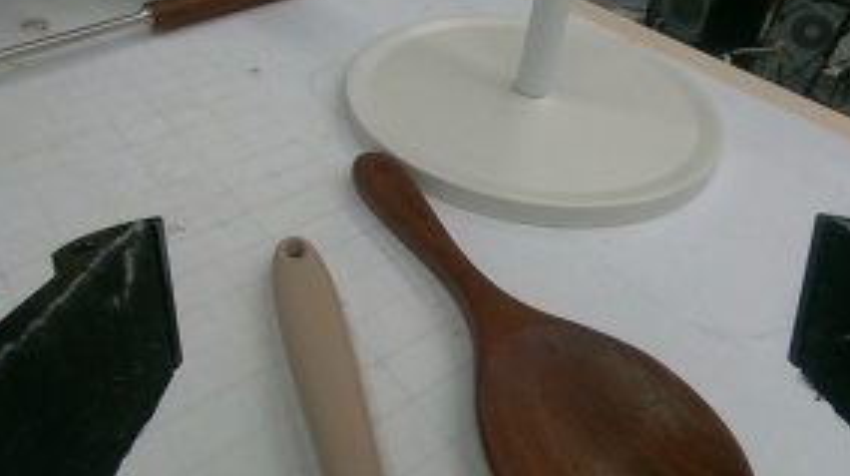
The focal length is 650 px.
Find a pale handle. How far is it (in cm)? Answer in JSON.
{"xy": [330, 396], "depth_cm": 19.8}
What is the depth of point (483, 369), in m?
0.212
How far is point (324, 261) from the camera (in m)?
0.248
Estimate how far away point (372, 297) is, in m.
0.252
